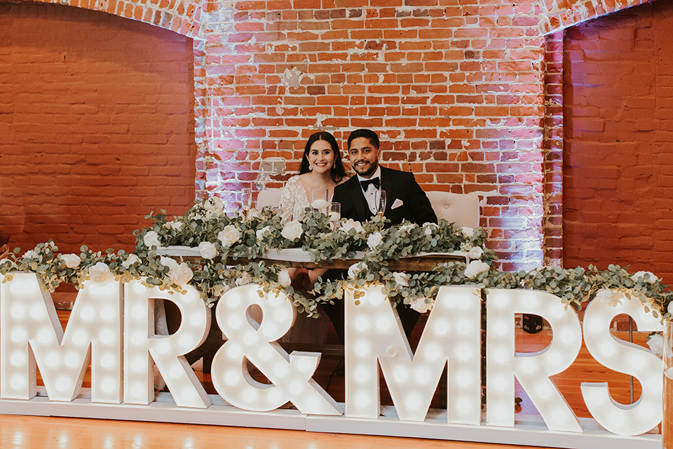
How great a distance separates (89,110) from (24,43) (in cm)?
66

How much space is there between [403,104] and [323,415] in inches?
84.6

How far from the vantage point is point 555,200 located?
3557mm

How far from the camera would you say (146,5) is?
12.2 ft

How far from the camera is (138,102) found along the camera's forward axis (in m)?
4.02

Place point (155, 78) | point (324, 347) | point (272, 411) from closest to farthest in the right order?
point (272, 411), point (324, 347), point (155, 78)

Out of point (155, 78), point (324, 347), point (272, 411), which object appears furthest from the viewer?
point (155, 78)

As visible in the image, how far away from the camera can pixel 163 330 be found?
7.43 ft

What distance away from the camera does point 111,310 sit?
2.06 metres

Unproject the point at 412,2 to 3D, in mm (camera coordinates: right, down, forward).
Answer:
(461, -1344, 3525)

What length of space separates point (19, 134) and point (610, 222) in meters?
4.02

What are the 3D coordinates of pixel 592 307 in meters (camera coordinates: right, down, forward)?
(0.80, 0.26, 1.82)

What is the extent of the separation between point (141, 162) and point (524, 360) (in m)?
3.06

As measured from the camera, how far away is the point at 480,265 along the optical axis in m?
1.93

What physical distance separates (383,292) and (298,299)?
292 mm

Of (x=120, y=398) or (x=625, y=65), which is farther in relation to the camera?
(x=625, y=65)

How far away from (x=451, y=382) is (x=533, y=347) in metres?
1.45

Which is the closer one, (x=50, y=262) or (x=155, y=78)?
(x=50, y=262)

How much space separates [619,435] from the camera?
1.82 m

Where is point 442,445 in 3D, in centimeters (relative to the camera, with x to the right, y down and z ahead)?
(34, 71, 189)

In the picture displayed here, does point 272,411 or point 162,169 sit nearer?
point 272,411

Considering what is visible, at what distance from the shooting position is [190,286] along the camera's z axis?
6.61 feet

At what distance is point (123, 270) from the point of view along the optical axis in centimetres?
205
